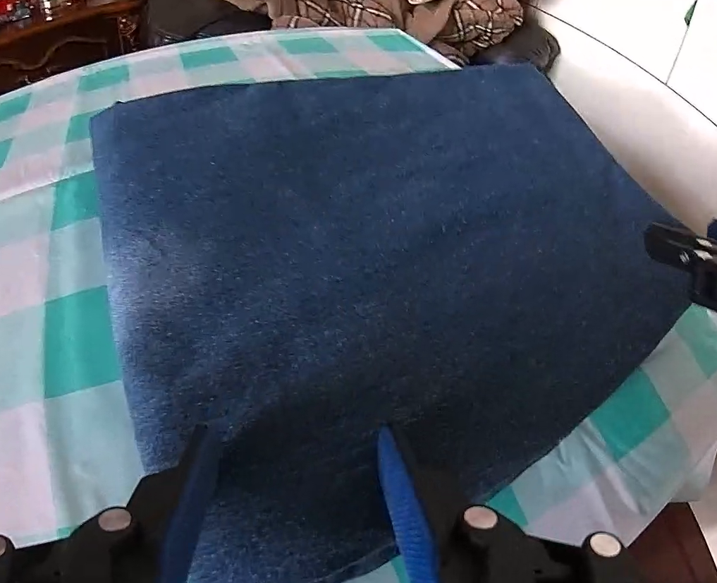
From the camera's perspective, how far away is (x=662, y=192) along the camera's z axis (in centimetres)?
78.6

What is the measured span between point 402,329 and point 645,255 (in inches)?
6.65

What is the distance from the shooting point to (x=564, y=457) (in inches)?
6.40

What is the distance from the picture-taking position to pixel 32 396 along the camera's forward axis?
0.142 metres

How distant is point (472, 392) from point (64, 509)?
15.5 centimetres

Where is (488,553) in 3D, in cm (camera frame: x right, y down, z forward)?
(2.5, 4.5, 6.4)

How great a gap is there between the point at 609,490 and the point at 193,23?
0.755 m

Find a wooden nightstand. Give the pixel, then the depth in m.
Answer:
(41,41), 0.684 m

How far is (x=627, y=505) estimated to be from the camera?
0.491 feet

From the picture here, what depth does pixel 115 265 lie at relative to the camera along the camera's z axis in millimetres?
155

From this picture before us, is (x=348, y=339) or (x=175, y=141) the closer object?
(x=348, y=339)

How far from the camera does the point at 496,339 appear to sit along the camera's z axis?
0.518 ft

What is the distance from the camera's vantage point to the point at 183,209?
0.174 m

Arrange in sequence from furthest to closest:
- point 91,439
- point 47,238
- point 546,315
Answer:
1. point 47,238
2. point 546,315
3. point 91,439

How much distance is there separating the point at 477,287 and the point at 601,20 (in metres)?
1.008

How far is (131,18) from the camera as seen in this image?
79.1cm

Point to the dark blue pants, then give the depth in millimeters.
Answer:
(357,260), 169 millimeters

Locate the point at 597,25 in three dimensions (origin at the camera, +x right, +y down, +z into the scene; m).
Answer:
(0.580, -0.626, 0.763)

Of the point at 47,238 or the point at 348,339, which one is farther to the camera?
the point at 47,238
